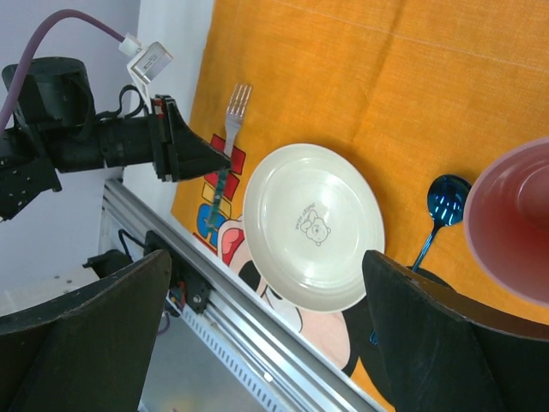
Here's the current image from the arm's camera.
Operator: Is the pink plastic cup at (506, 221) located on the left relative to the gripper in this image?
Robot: no
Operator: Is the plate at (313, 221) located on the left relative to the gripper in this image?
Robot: no
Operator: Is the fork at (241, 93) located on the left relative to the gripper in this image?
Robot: yes
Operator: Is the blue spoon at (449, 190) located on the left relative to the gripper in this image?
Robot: no
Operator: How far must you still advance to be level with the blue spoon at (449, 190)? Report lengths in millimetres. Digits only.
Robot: 116
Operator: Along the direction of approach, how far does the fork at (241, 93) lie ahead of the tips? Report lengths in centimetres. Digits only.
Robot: 33.1
